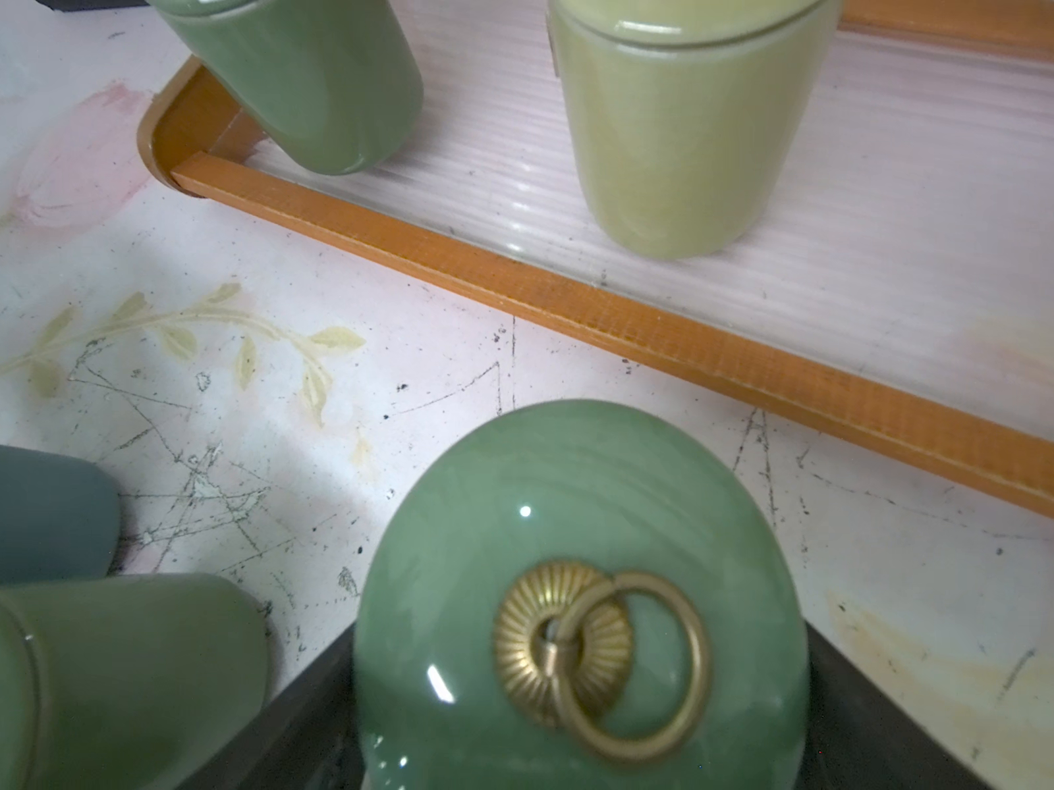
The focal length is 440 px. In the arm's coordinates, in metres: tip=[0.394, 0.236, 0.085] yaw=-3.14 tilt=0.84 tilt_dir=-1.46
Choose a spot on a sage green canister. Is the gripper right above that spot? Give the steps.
Sage green canister: pixel (688, 78)
Spot straight below the gripper: (572, 638)
Offset right in the image ≈ 0.030 m
Offset up in the image ≈ 0.113 m
Image right, in the arm's axes = (cos(yaw), sin(yaw)) = (cos(-3.14), sin(-3.14)) = (-1.000, -0.002)
Image up, in the arm's axes = (-sin(yaw), cos(yaw)) = (0.002, -1.000)
Move = offset right * image right + offset up * image up = 0.030 * (-1.000, -0.002) + 0.113 * (0.002, -1.000) = (-0.030, -0.113) m
New position = tip + move = (0.394, 0.236) + (-0.030, -0.113) = (0.364, 0.123) m
Length of the move = sqrt((-0.030)^2 + (-0.113)^2) = 0.117 m
Lined up (within 0.02 m)? 0.117 >= 0.02, so no
